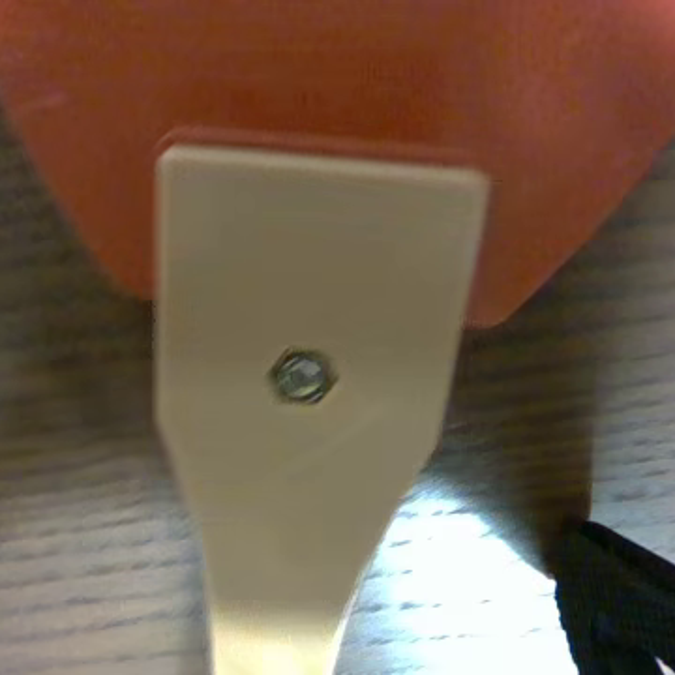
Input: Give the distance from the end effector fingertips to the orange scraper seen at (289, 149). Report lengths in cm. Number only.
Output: 6.2
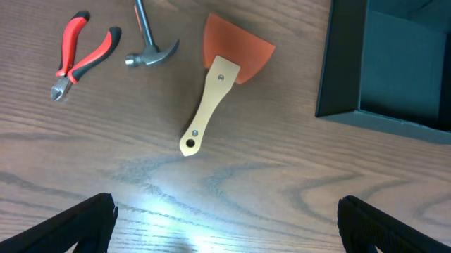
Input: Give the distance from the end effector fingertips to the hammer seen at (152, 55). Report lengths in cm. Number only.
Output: 23.4
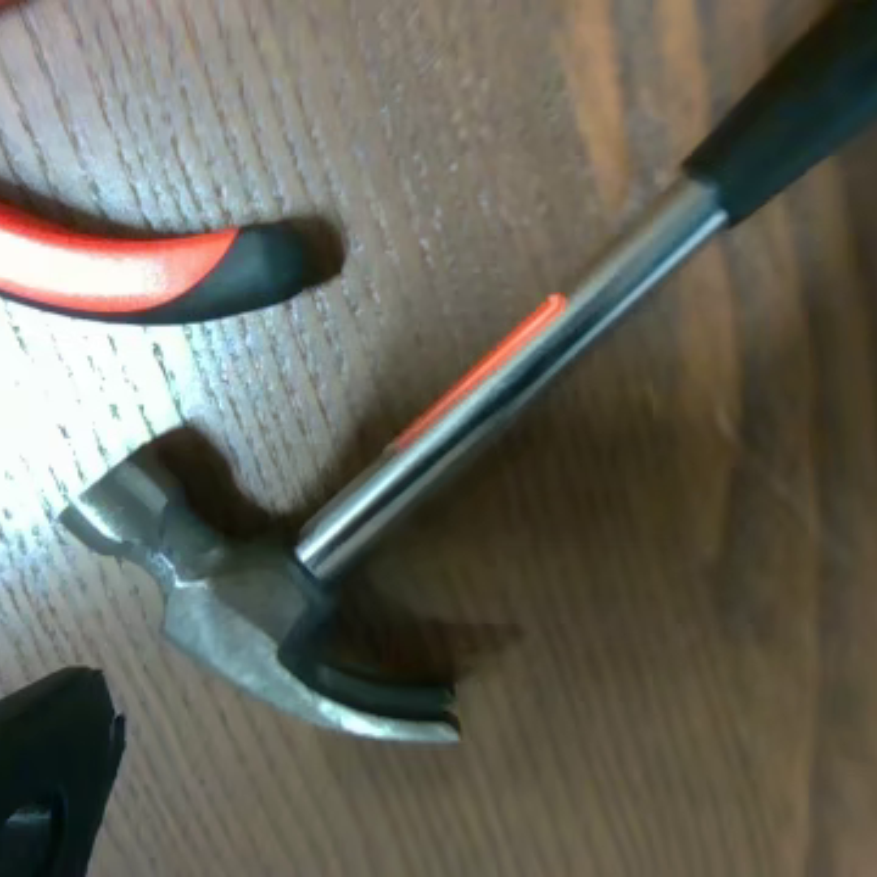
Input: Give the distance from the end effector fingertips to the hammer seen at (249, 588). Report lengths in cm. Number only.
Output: 4.4
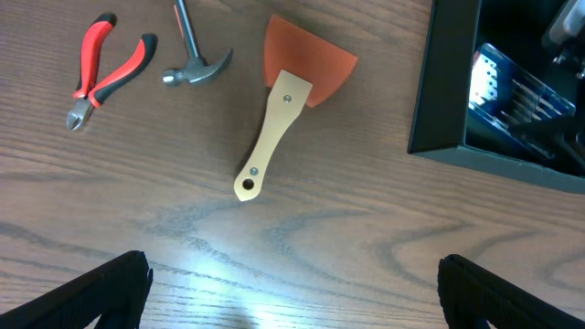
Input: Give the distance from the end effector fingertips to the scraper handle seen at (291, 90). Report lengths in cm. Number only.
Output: 21.3
